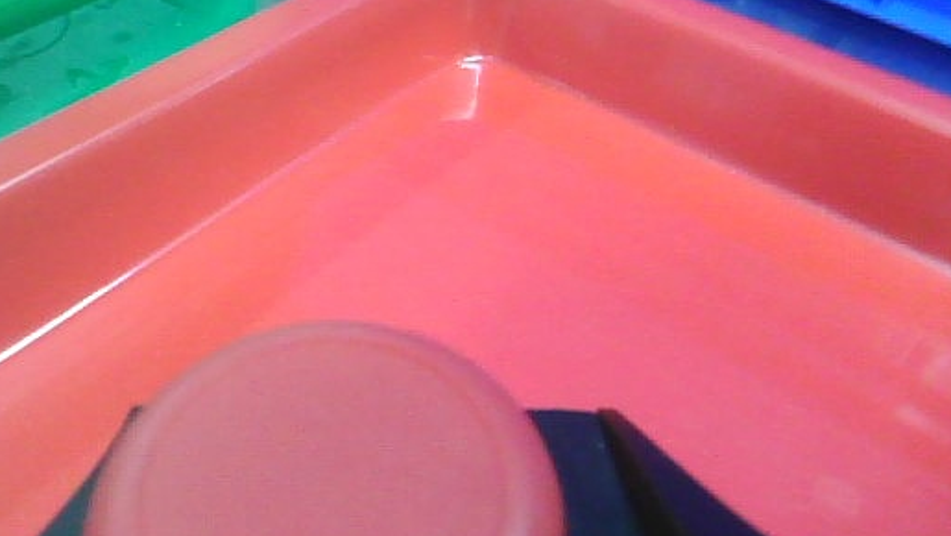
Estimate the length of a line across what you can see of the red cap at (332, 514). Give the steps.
Real size ≈ 3.7 cm
Edge pixels: (89, 514), (564, 514)
Size in pixels = 564 - 89 = 475 px
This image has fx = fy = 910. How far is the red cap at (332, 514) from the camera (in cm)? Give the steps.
Distance from the camera = focal length × real size / size in pixels = 910 × 3.7 / 475 = 7.1 cm
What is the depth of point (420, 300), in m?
0.200
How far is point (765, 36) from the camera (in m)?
0.232
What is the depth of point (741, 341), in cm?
19.7
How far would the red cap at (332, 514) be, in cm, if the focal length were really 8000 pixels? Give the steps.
Distance from the camera = focal length × real size / size in pixels = 8000 × 3.7 / 475 = 62.3 cm
